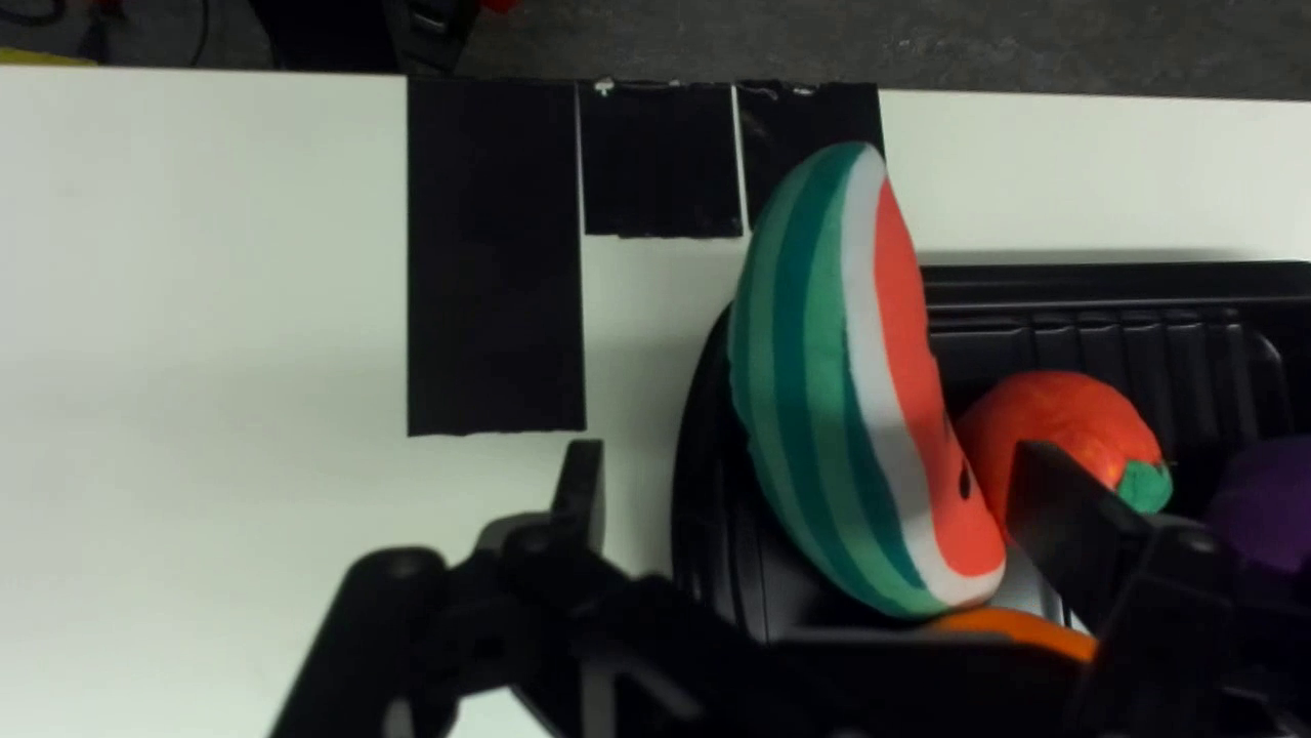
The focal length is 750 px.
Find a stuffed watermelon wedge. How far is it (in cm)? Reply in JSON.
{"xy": [849, 401], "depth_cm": 15.8}
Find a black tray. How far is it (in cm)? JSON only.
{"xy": [1105, 293], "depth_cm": 23.5}
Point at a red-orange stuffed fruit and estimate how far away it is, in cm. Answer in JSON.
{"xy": [1061, 421], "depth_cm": 20.2}
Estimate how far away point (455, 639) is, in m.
0.110
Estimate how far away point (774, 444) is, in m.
0.169
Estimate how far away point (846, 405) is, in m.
0.158
